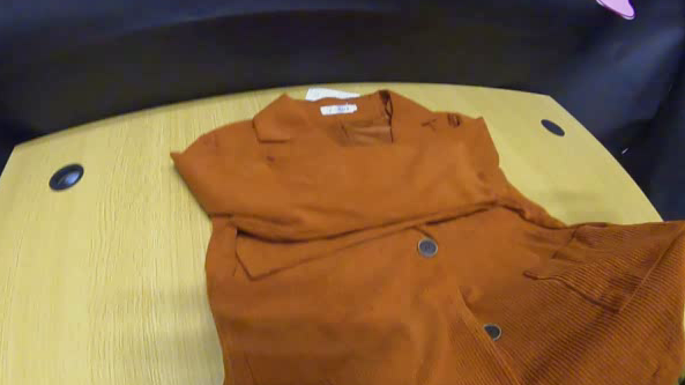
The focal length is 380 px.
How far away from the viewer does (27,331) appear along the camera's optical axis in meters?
0.24

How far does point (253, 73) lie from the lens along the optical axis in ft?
1.74

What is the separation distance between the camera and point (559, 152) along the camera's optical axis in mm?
591

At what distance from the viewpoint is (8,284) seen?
279 millimetres

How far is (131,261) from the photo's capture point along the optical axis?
1.060 ft

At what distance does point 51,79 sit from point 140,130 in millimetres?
167

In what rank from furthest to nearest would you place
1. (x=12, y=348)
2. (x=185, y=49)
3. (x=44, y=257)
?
(x=185, y=49) > (x=44, y=257) > (x=12, y=348)

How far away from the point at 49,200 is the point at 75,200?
4.7 centimetres

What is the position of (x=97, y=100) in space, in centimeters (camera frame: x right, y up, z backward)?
(-34.4, 18.2, -45.0)

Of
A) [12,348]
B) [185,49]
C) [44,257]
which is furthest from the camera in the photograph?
[185,49]

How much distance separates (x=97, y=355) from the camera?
244 millimetres

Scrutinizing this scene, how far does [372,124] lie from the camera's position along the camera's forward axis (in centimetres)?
51.8

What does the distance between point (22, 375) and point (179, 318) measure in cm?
18.4

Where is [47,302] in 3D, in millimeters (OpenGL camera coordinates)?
(-300, -107, -273)

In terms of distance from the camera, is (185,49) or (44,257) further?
(185,49)

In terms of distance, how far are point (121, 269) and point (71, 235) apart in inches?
3.87

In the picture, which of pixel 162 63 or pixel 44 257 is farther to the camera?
pixel 162 63

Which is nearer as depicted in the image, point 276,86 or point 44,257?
point 44,257

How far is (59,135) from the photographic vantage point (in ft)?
1.51

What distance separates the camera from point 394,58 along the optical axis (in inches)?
22.59

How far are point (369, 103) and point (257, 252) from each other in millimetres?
334

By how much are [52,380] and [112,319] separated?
94 mm

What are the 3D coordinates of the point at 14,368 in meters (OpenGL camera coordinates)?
(-0.319, -0.169, -0.212)
